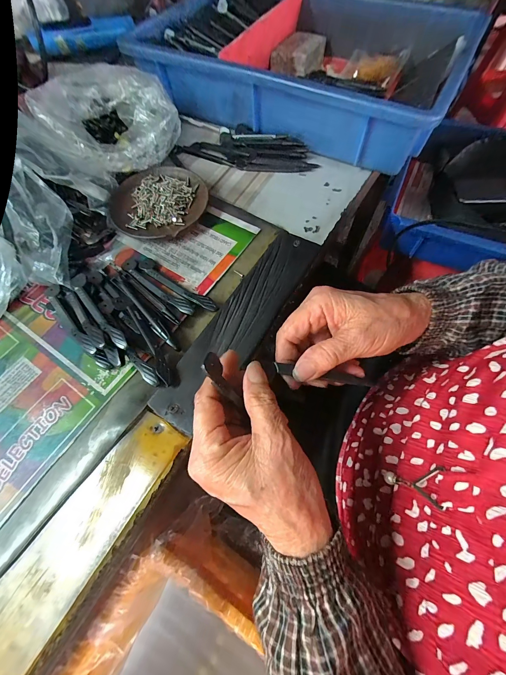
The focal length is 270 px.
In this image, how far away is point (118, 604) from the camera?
28.9cm

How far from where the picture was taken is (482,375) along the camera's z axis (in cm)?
20.4

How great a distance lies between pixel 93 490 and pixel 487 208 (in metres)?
0.66

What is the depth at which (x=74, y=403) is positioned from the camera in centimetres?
23.5

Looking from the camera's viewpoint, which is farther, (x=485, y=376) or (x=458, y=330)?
(x=458, y=330)

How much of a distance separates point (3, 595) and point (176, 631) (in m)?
0.37

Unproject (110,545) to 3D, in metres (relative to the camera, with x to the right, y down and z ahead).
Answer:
(-0.098, 0.143, 0.187)

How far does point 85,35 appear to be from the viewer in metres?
0.46

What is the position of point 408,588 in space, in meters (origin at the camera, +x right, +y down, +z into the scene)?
(0.107, 0.173, 0.187)

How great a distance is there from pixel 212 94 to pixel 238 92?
49mm

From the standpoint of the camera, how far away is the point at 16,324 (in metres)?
0.28

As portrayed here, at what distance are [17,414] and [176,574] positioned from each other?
23.5 cm

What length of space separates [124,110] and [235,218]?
0.23 meters

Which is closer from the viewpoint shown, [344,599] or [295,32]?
[344,599]

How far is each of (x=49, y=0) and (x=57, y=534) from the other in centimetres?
77.5

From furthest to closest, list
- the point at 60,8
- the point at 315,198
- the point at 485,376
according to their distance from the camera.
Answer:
1. the point at 60,8
2. the point at 315,198
3. the point at 485,376

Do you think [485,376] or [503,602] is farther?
[485,376]

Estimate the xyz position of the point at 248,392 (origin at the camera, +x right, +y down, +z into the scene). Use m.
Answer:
(-0.003, 0.037, 0.185)

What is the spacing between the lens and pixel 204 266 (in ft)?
0.97

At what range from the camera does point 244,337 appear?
0.25 m

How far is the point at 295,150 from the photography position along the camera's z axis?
0.36 meters

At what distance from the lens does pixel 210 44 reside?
0.43 metres

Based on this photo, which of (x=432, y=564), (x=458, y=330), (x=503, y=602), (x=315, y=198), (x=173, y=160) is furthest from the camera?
(x=173, y=160)
